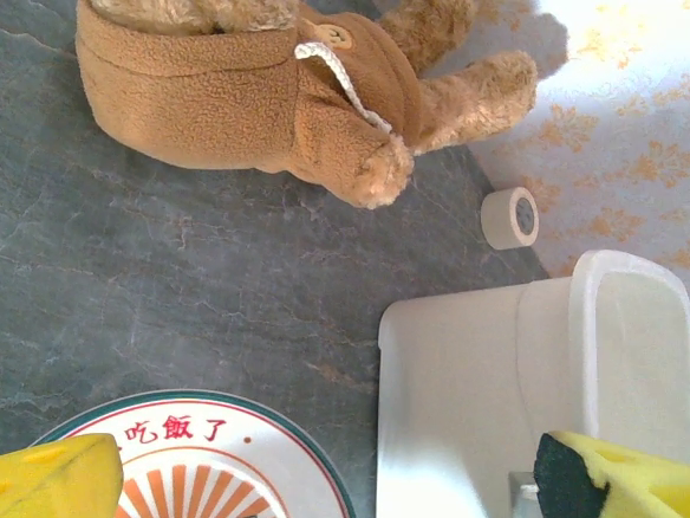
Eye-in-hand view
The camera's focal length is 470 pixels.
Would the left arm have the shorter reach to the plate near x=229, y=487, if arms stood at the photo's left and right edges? yes
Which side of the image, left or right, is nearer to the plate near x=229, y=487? left
